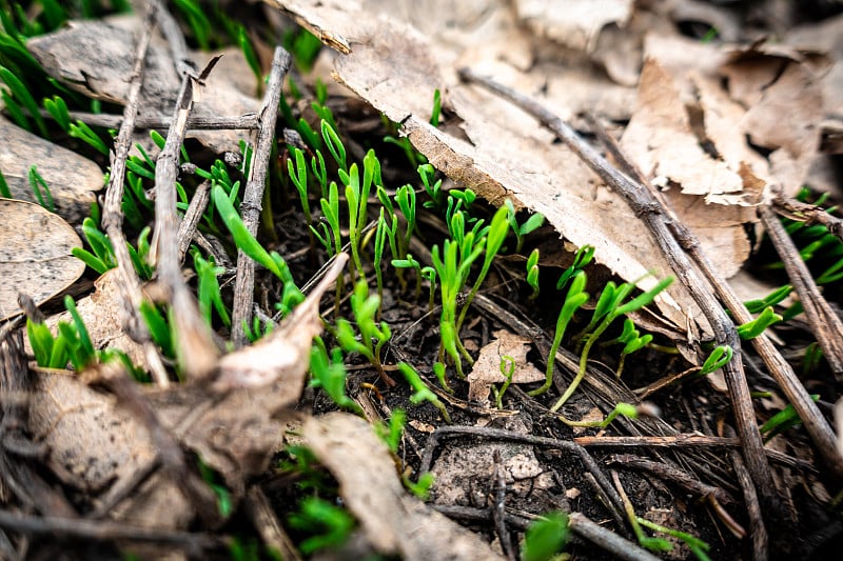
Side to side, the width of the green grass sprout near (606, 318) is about 0.3 centimetres.
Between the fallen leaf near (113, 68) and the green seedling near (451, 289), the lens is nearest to the green seedling.
